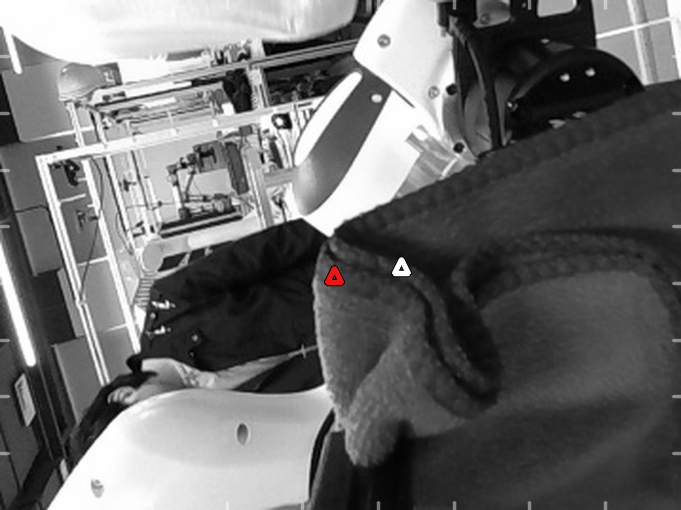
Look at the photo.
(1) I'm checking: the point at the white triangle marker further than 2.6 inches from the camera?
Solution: Yes
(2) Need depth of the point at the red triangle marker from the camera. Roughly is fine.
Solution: Approximately 6 inches.
